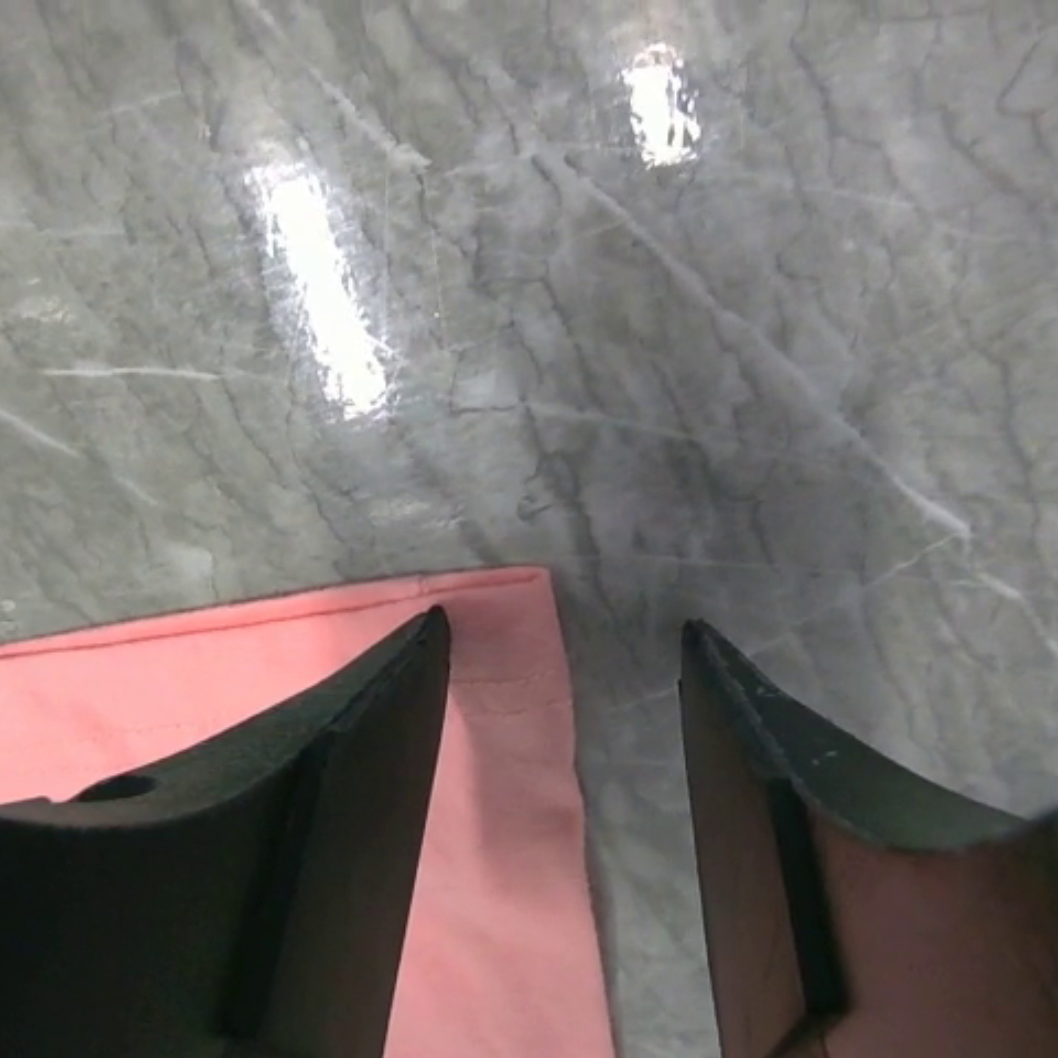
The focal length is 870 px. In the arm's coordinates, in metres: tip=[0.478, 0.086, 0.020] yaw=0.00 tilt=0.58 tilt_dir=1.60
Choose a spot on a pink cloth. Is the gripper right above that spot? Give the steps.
Pink cloth: at (38, 717)
Going straight down, the gripper lands at: (564, 623)
Offset right in the image: about -0.105 m
Offset up in the image: about -0.025 m
Image right, in the arm's axes = (cos(yaw), sin(yaw)) = (cos(0.00), sin(0.00)) = (1.000, 0.000)
Image up, in the arm's axes = (-sin(yaw), cos(yaw)) = (0.000, 1.000)
Move = offset right * image right + offset up * image up = -0.105 * (1.000, 0.000) + (-0.025) * (0.000, 1.000) = (-0.105, -0.025) m
Target = tip + move = (0.478, 0.086) + (-0.105, -0.025) = (0.373, 0.061) m
Distance to move = sqrt((-0.105)^2 + (-0.025)^2) = 0.108 m
Lined up (within 0.02 m)? 0.108 >= 0.02, so no
